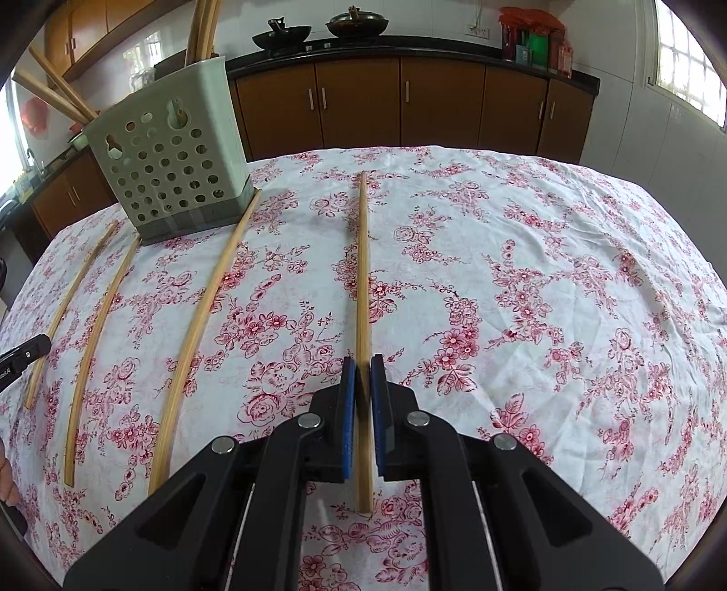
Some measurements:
- Quick one: depth of pixel 503,269 (centimeters)? Leave out the unit.
= 17.0
- What's farther from the viewpoint: pixel 322,89 or pixel 569,443?
= pixel 322,89
- From where this photo was taken, how far away is pixel 271,378 (centimeters)? Leave out the unit.
= 12.9
- What's the range from the camera to pixel 352,408 (centimeters)? Leave out the unit.
= 8.1
- quick check: pixel 422,431 or pixel 579,312 closer to cam?
= pixel 422,431
- If you measured straight from pixel 579,312 to pixel 569,443 with a ruler, what would you get (centimeters)? Leave out the unit.
= 8.7
